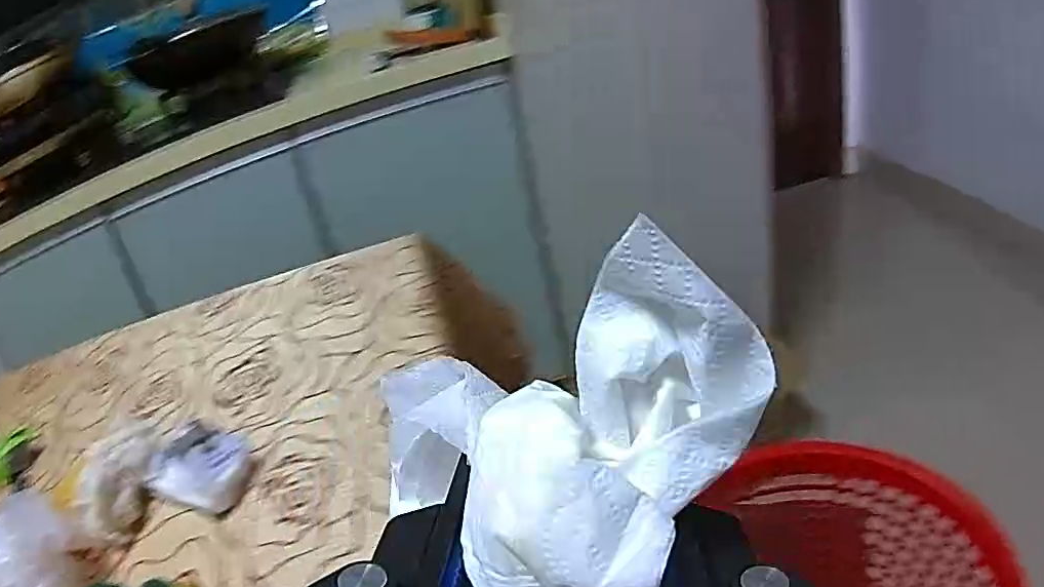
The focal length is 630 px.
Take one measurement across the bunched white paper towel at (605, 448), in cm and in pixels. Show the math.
Physical span ≈ 4.9 cm
Edges: (462, 543), (765, 344)
Span in the image = √((765 - 462)² + (543 - 344)²) = 363 px
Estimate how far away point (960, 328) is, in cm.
133.6
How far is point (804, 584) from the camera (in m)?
0.075
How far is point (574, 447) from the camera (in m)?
0.081
